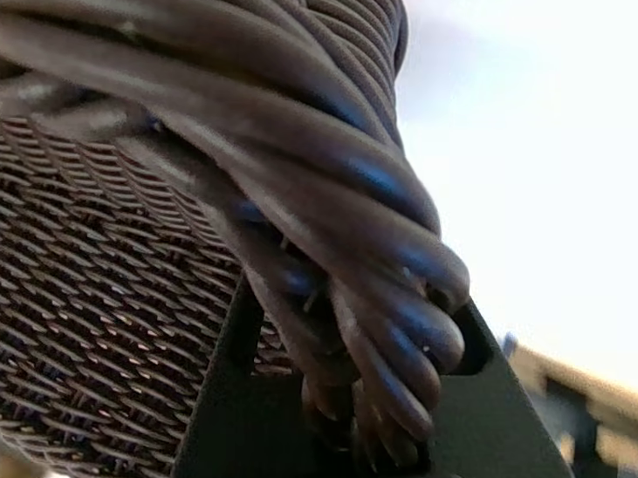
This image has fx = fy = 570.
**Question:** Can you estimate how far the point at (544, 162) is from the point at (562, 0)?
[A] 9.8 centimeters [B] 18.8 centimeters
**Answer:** [A]

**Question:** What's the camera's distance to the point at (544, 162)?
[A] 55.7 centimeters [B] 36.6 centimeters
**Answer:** [B]

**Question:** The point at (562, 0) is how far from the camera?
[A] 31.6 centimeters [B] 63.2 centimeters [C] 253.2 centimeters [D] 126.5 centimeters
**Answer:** [A]

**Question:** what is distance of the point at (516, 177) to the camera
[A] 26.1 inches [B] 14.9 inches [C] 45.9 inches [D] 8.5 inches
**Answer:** [B]

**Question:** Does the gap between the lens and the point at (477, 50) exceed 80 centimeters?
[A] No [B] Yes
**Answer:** [A]

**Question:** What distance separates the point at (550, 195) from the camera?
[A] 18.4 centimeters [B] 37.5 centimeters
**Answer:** [B]

